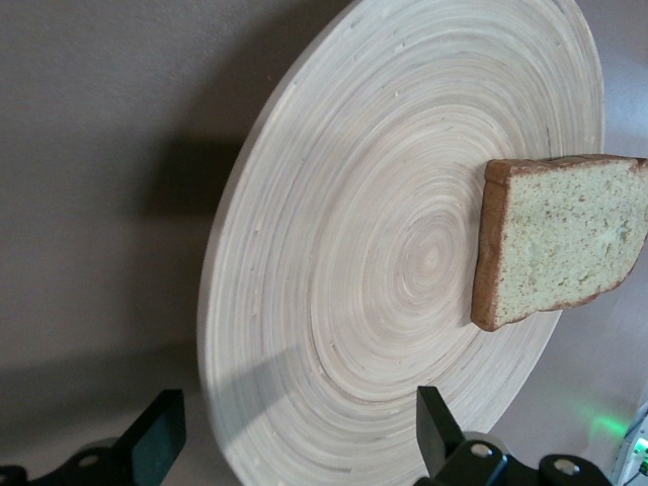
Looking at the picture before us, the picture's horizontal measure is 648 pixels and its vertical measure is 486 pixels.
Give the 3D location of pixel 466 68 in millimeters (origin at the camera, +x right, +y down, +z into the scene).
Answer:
(68, -87, 190)

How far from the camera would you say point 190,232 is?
161 mm

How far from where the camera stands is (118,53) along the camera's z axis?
129 mm

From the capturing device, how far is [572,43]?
215 mm

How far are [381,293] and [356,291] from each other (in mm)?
20

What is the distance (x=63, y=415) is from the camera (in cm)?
15.1

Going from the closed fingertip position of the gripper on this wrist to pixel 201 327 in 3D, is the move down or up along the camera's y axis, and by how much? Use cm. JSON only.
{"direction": "up", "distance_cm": 3.6}

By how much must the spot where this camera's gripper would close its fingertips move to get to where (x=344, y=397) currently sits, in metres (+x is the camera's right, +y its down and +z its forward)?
(0.020, 0.021, 0.052)

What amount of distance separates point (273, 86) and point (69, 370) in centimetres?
13.8

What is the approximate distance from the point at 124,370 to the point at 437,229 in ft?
0.588

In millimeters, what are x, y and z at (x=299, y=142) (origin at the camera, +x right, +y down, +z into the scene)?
(-10, -37, 137)

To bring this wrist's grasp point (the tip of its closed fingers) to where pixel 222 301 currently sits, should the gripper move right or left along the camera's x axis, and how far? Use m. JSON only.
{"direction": "left", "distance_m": 0.025}

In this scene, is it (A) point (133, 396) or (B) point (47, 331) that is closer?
(B) point (47, 331)

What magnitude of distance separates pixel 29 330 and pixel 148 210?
0.190ft

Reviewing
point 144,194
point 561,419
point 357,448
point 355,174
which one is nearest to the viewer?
point 144,194

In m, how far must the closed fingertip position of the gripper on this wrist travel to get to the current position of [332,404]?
0.052

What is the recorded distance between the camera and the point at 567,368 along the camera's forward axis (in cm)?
49.7

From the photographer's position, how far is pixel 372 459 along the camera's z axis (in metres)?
0.234

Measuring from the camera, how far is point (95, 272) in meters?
0.143

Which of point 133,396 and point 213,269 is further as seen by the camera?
point 133,396

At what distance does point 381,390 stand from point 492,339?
0.109m

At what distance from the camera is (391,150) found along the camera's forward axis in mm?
188

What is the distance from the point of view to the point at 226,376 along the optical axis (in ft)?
0.468

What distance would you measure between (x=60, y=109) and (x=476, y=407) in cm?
30.6

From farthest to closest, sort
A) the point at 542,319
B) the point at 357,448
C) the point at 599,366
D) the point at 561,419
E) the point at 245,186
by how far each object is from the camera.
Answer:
the point at 599,366
the point at 561,419
the point at 542,319
the point at 357,448
the point at 245,186

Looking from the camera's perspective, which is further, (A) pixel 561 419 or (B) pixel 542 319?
(A) pixel 561 419

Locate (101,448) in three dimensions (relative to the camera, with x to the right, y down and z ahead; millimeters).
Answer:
(-63, 56, 109)
